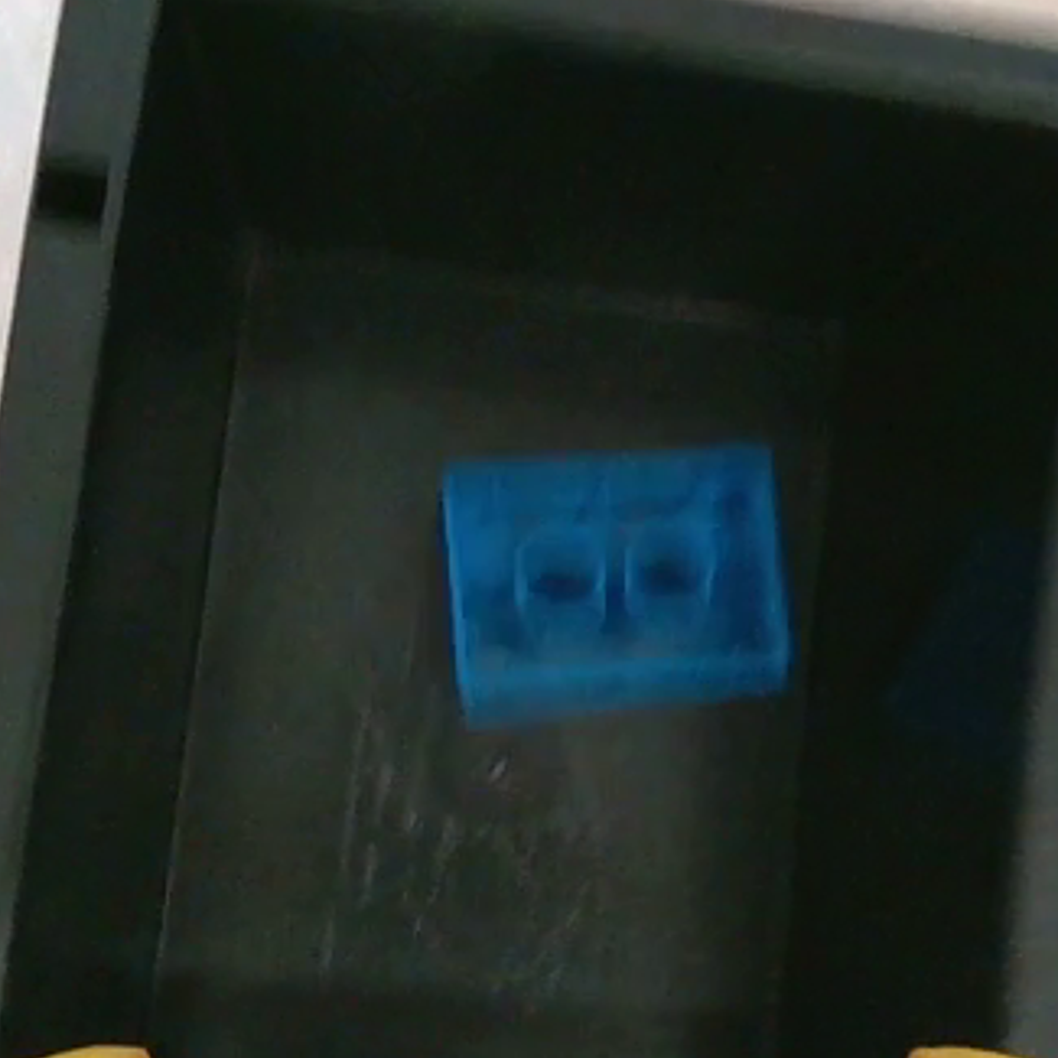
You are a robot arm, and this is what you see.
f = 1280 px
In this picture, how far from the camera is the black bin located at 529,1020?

Depth: 20.3 centimetres.

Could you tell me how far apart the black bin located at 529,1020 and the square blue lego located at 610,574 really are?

That's roughly 7.2 centimetres.

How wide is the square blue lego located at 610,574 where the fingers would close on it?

roughly 5.1 centimetres

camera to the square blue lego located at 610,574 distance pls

Looks like 19.6 centimetres.

